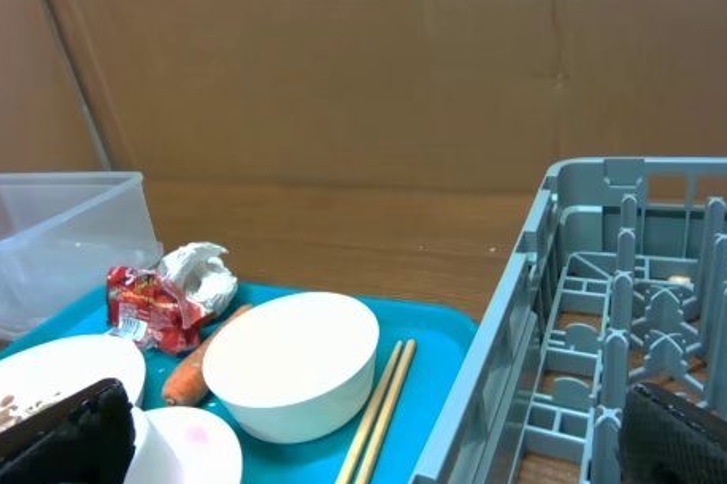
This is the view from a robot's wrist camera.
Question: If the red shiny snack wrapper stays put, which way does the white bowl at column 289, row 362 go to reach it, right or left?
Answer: Left

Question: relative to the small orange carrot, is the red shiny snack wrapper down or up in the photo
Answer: Up

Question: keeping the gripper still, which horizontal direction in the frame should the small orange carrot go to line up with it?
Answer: Right

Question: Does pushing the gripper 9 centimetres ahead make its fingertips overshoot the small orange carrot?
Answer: No

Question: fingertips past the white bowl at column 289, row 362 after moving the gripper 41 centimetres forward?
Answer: Yes

